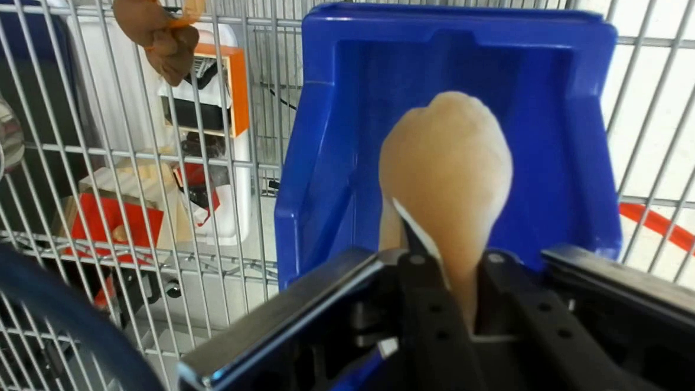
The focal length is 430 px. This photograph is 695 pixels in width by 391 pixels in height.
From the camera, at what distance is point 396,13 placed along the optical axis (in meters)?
0.213

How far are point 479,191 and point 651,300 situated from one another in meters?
0.057

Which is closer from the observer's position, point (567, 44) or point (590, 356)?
point (590, 356)

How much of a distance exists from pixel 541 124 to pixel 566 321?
159 millimetres

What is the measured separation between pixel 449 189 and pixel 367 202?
0.175 m

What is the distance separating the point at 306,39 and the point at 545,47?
0.115 metres

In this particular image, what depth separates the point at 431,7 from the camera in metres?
0.219

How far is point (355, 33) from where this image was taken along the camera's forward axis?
8.43 inches

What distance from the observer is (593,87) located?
19.8 cm

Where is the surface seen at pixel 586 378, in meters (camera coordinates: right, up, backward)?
(0.041, -0.031, -0.073)

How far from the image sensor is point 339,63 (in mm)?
224

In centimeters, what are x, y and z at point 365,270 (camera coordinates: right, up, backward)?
(0.5, -2.1, -12.2)

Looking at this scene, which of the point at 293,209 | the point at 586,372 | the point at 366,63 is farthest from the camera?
the point at 366,63

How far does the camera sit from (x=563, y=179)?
204 millimetres

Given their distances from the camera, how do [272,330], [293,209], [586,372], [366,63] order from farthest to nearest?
1. [366,63]
2. [293,209]
3. [272,330]
4. [586,372]

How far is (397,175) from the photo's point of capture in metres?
0.157

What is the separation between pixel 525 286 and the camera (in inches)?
4.29

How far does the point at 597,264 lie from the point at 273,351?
3.64 inches

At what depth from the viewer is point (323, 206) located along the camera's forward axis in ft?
0.758

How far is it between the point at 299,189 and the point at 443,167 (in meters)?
0.074

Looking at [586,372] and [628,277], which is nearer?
[586,372]

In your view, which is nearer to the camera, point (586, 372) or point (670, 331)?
point (586, 372)

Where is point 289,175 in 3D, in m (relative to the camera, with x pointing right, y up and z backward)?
(-0.027, 0.009, -0.201)
